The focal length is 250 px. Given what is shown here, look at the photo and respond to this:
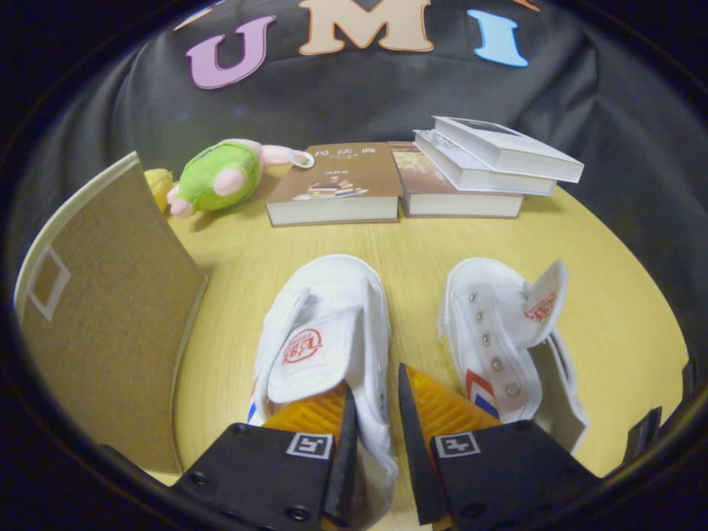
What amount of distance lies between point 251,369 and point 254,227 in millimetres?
218

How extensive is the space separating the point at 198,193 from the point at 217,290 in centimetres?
17.6

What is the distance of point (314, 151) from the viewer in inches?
18.62

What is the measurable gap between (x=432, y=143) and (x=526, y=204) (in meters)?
0.198

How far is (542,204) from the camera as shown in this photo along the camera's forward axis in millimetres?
332

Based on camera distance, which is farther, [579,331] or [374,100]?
[374,100]

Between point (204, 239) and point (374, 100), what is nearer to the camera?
point (204, 239)

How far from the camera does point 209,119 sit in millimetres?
552

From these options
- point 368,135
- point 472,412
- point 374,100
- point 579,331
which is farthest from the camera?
point 368,135

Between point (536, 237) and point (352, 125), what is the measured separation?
0.622 meters

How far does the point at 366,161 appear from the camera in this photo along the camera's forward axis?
0.395 meters

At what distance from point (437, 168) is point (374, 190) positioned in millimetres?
136

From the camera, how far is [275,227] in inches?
12.55

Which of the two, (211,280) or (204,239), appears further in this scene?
(204,239)

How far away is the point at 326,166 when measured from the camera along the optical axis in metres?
0.385

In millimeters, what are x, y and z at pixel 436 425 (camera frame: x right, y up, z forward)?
(29, -71, 74)

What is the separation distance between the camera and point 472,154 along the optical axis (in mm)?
311

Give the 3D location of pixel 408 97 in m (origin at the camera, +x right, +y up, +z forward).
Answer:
(0.135, 0.557, 0.554)

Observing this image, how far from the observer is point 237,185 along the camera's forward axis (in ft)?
0.981

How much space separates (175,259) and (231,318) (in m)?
0.087

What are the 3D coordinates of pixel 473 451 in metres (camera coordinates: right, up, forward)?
(0.034, -0.065, 0.049)

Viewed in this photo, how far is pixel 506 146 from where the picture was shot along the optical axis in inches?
9.76

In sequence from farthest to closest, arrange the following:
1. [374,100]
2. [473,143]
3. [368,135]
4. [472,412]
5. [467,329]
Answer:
[368,135] > [374,100] > [473,143] > [467,329] > [472,412]
